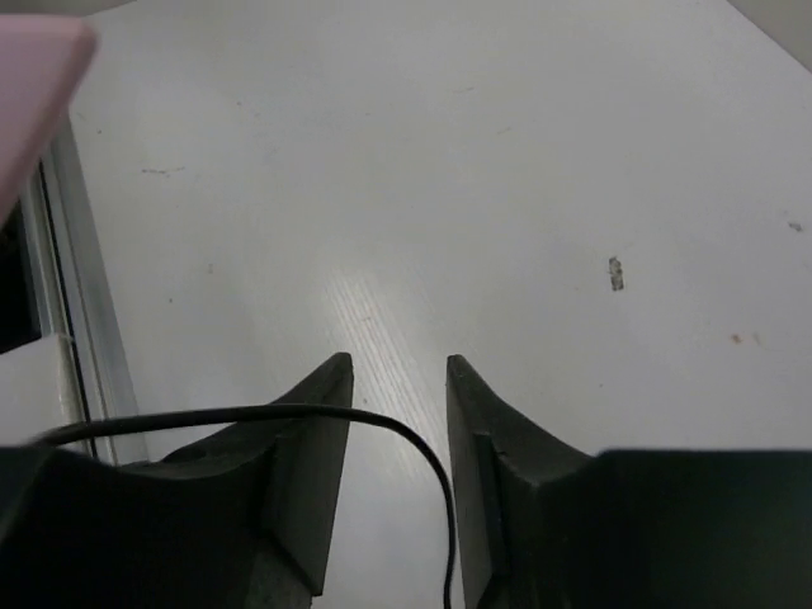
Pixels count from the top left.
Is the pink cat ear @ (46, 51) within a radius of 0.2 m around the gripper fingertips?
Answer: Yes.
